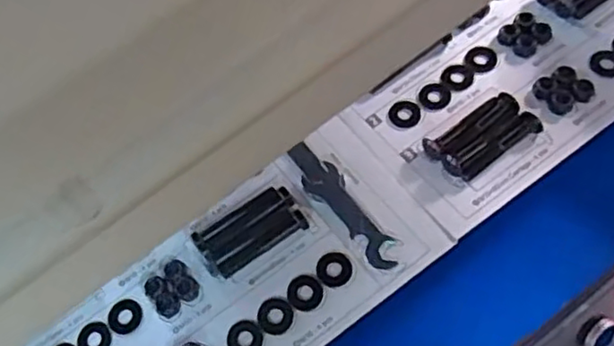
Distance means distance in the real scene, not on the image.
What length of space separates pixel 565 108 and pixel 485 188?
0.285ft

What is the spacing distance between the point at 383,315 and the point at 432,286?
0.141ft

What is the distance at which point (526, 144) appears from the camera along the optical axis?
484 millimetres

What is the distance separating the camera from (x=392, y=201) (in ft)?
1.545

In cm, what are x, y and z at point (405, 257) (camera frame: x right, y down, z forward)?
(6.6, 5.7, 45.2)

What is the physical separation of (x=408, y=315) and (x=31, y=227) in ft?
1.302

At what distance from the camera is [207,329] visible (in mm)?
444

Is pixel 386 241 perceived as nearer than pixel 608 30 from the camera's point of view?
Yes

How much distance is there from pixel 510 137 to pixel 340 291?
0.165 meters

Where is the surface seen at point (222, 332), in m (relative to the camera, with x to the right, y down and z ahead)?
(-0.057, 0.107, 0.442)

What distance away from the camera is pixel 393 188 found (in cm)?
47.5

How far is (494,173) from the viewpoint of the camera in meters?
0.474

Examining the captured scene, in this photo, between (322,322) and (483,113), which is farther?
(483,113)

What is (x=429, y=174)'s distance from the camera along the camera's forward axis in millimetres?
478

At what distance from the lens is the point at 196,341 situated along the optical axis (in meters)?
0.439

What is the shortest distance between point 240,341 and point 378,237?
118 mm

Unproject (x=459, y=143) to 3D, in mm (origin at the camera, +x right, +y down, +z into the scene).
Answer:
(109, -21, 480)

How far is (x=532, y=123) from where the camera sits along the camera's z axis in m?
0.480

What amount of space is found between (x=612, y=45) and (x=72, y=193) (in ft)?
1.629

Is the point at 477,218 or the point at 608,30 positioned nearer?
the point at 477,218

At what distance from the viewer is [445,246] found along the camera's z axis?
0.453m
